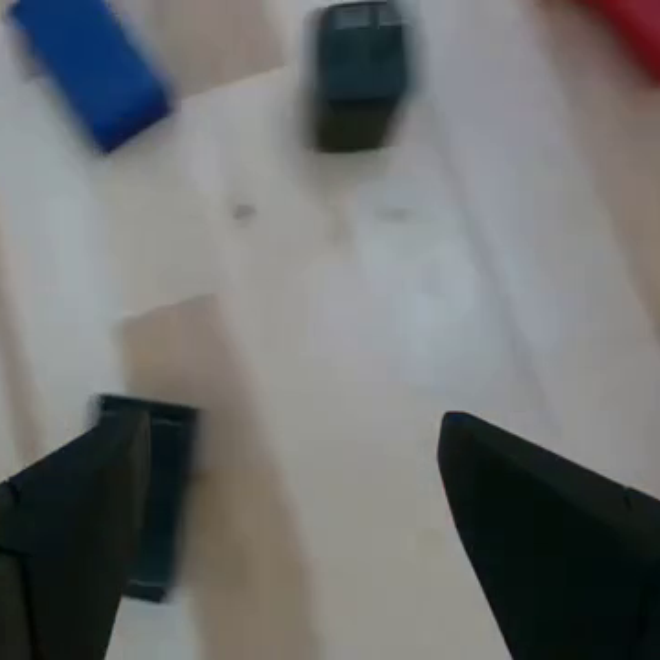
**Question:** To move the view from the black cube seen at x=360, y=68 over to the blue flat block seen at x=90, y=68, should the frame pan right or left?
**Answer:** left

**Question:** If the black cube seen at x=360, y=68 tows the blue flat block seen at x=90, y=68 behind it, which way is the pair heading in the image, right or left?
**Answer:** right

